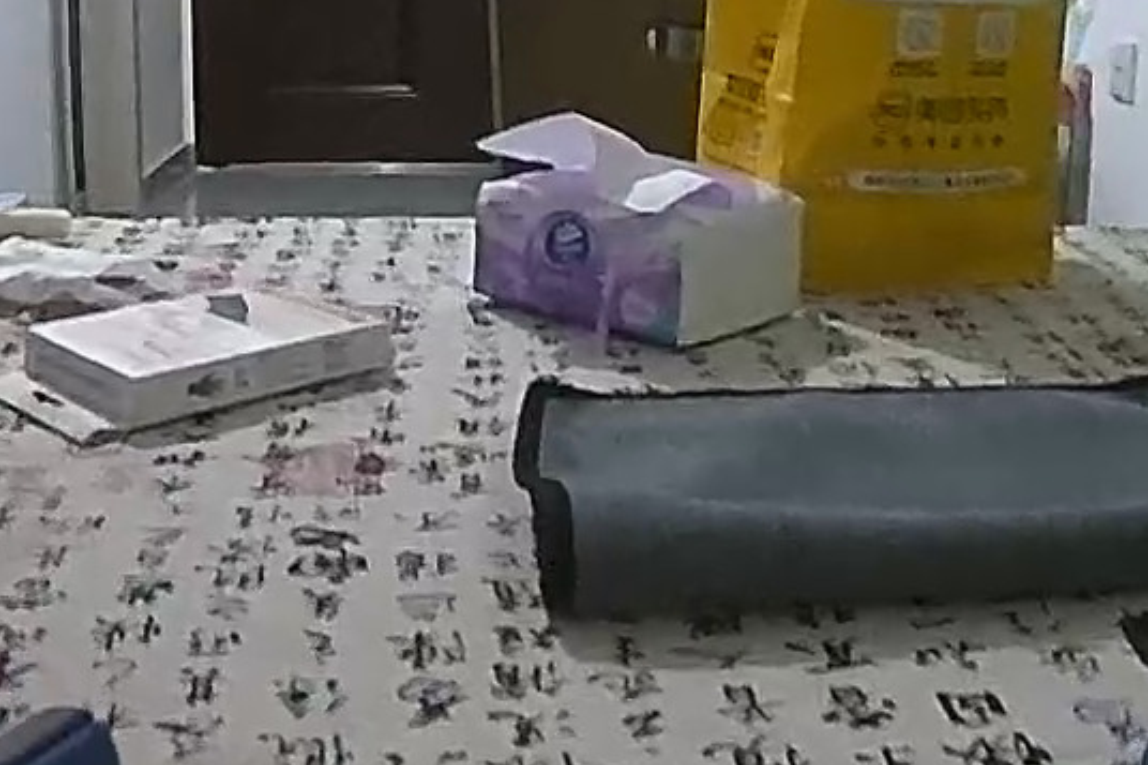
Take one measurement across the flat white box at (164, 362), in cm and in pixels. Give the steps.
Real size ≈ 14.8 cm
Edges: (46, 385), (385, 322)
Size in pixels = √((385 - 46)² + (385 - 322)²) = 345 px
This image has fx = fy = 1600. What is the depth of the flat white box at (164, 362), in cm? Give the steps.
Distance = focal length · real size / size in pixels = 1600 · 14.8 / 345 = 68.6 cm
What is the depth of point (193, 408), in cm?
62.8
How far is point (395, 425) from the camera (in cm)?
63.1
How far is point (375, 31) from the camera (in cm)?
499.2
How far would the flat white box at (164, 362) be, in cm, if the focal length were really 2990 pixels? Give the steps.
Distance = focal length · real size / size in pixels = 2990 · 14.8 / 345 = 128.3 cm
